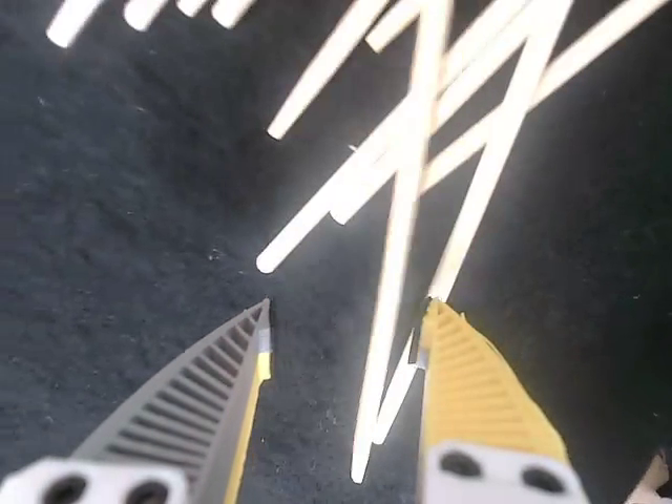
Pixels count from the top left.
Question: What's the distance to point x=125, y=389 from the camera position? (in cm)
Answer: 16.6 cm.

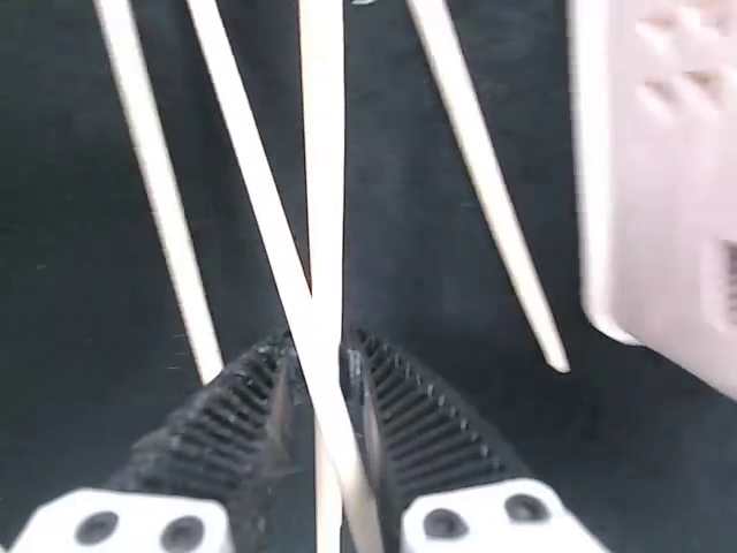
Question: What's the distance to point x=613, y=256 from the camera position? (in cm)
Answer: 17.3 cm.

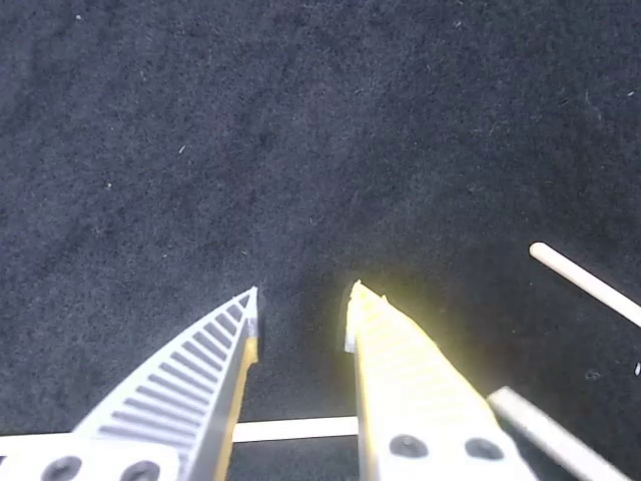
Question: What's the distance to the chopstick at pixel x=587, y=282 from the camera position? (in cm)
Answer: 16.1 cm.

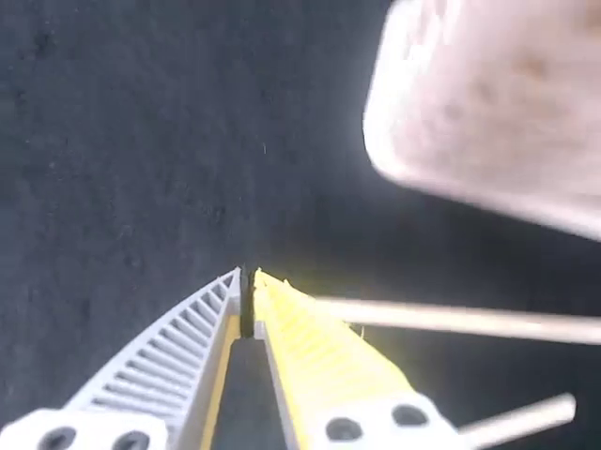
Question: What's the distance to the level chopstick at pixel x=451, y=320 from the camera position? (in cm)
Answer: 16.9 cm.

